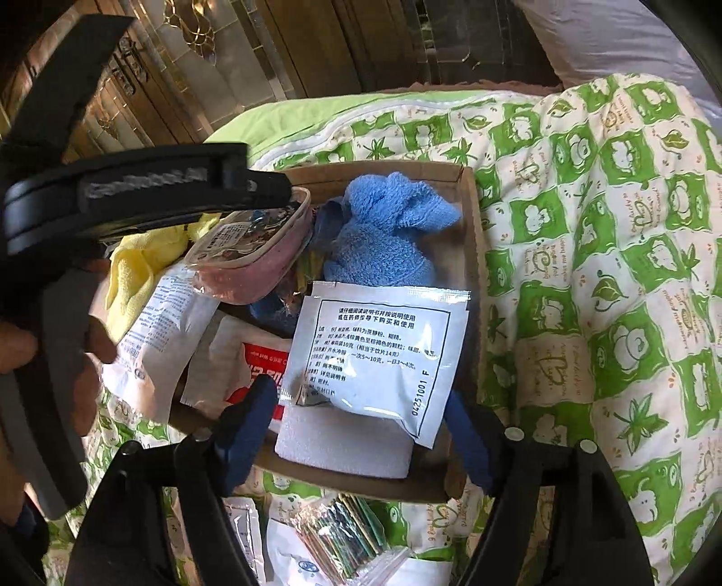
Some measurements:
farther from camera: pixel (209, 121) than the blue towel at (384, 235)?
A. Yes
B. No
A
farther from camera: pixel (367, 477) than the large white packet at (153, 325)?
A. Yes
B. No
B
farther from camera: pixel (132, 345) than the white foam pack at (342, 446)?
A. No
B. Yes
B
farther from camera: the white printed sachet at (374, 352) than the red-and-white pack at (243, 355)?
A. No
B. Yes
A
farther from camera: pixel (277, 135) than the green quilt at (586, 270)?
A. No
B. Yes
B
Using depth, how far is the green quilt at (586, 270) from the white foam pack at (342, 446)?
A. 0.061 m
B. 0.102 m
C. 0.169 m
C
